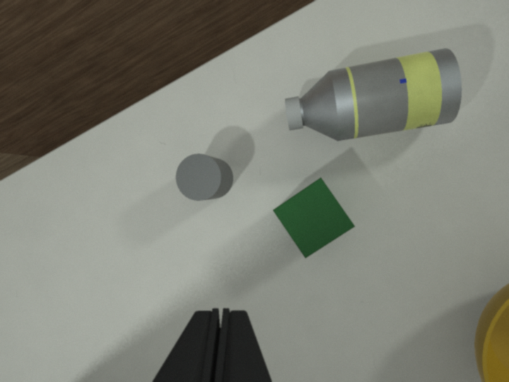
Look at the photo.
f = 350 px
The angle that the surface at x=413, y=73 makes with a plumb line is 75 deg.
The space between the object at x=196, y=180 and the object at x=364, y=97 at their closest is 3 inches.
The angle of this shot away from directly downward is 10 deg.
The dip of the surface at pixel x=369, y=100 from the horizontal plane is 13 deg.
